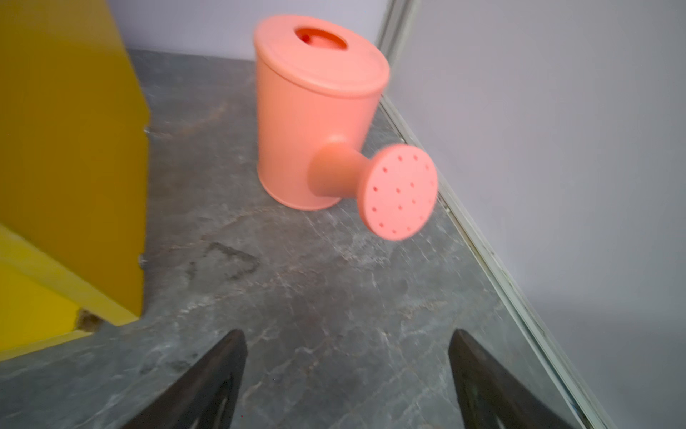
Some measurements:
what is distance of the surface at (526, 167) to the camera
Report lengths in centimeters.
Answer: 26.9 cm
what is distance of the surface at (424, 324) to the camera
Report lengths in centimeters.
Answer: 19.7 cm
what is distance of the surface at (510, 402) to the camera
Report lengths in centimeters.
Answer: 6.2 cm
what is distance of the surface at (615, 255) to the camera
Report lengths in centimeters.
Answer: 20.9 cm
what is distance of the surface at (483, 379) to the camera
Report lengths in centimeters.
Answer: 7.3 cm
what is distance of the surface at (322, 271) to the camera
Report lengths in centimeters.
Answer: 19.9 cm
